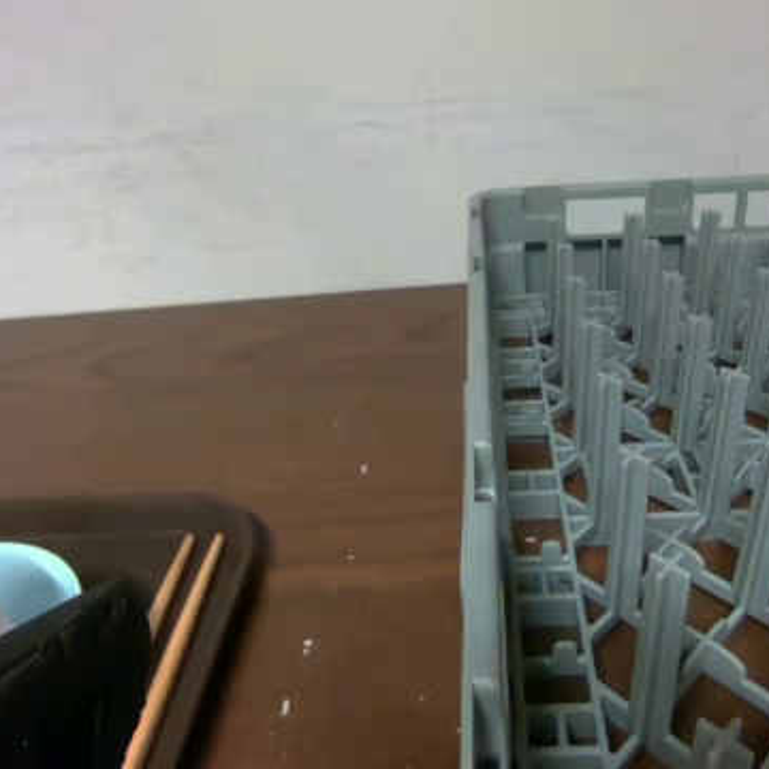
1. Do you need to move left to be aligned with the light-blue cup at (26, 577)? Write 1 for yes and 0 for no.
1
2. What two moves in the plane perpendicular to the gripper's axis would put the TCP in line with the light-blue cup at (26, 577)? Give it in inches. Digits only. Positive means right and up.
(-7.0, -4.5)
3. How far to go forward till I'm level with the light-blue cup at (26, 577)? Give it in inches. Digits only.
5.7
